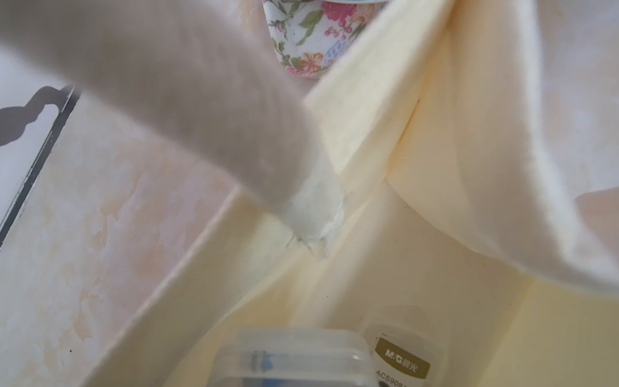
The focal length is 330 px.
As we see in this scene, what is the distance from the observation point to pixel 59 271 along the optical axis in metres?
0.241

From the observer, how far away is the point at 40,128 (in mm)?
292

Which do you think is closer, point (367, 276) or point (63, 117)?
point (367, 276)

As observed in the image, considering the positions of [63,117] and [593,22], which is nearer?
[593,22]

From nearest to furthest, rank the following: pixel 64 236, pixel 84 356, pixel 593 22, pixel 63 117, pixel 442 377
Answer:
pixel 442 377 → pixel 593 22 → pixel 84 356 → pixel 64 236 → pixel 63 117

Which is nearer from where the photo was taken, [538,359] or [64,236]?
[538,359]

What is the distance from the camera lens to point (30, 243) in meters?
0.256

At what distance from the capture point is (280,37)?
21.5 centimetres

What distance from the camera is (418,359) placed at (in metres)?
0.152

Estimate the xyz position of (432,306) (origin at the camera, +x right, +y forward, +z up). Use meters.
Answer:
(0.058, 0.160, -0.051)

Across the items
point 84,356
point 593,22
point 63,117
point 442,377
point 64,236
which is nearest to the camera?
point 442,377

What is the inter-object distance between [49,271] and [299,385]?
0.266 meters

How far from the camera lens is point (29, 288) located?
0.247 meters

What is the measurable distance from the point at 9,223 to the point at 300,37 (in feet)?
0.997

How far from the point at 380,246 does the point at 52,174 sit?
0.885ft

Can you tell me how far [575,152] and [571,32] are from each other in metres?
0.058

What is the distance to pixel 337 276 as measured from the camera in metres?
0.174

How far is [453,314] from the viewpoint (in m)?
0.157

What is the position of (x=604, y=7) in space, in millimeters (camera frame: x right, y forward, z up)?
(144, 182, 84)

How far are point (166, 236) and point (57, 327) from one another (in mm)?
114

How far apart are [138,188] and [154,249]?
46mm

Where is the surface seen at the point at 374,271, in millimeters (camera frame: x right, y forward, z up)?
(32, 170, -38)

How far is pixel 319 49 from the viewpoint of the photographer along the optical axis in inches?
8.31
